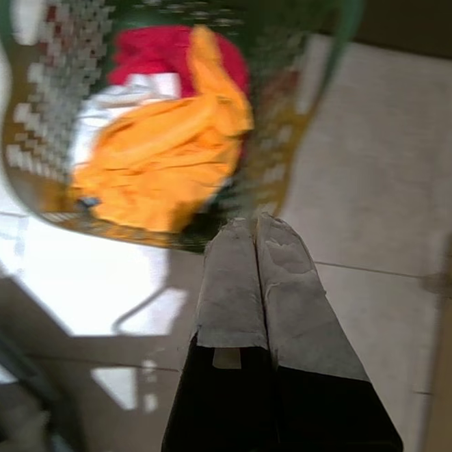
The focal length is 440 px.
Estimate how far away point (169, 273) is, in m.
0.69
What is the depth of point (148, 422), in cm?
68.2
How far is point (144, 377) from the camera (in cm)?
68.3
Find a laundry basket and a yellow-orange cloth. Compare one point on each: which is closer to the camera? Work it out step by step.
Laundry basket: at (61, 65), depth ≈ 48.2 cm
Yellow-orange cloth: at (165, 154), depth ≈ 54.9 cm
Comparison: 48.2 < 54.9
Closer: laundry basket
